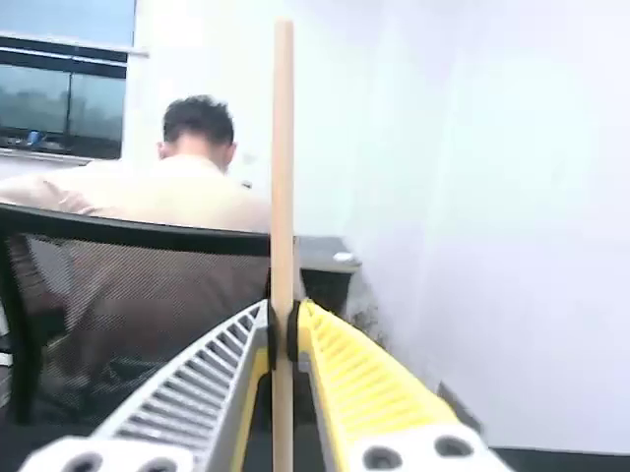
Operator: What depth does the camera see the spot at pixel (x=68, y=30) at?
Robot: 96.1 inches
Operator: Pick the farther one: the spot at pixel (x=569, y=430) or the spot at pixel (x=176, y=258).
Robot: the spot at pixel (x=569, y=430)
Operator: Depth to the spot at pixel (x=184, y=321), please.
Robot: 28.5 inches
